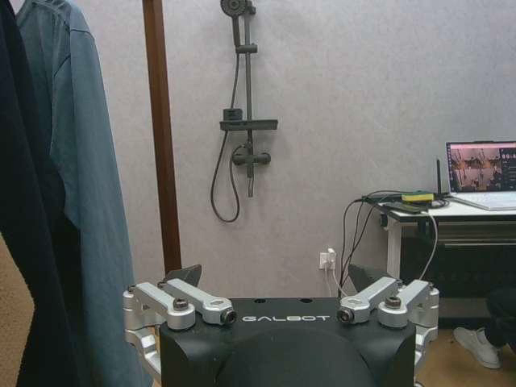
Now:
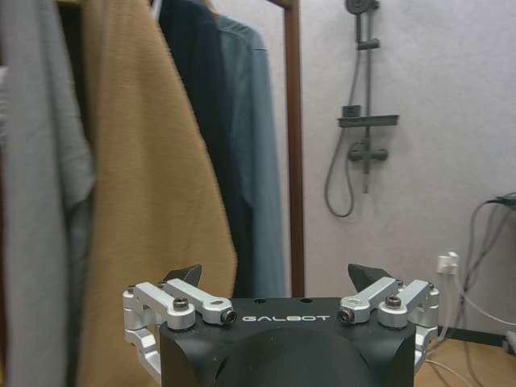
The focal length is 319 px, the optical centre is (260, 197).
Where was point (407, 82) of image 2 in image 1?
[284, 88]
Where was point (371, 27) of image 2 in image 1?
[248, 31]
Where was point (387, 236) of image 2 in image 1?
[273, 238]
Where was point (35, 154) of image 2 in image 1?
out of view
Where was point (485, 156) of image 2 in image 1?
[353, 160]
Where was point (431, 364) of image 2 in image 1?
hidden
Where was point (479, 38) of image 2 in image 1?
[342, 52]
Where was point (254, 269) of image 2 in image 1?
[85, 307]
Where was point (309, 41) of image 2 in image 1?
[187, 40]
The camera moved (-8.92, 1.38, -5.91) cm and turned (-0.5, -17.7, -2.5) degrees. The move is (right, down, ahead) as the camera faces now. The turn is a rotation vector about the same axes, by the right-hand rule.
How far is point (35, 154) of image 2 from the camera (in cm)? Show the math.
Same point in image 1: out of view, so can't triangulate
Estimated depth ≈ 27.0 cm
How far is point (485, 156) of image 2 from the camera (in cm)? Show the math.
Same point in image 1: (353, 160)
Lens distortion: small
With the camera's turn undone = (353, 160) rotated by (0.5, 17.7, 2.5) degrees = (477, 158)
Parallax in x = 477 − 485 = -8 px, too small to triangulate
Estimated depth ≈ 144.0 cm
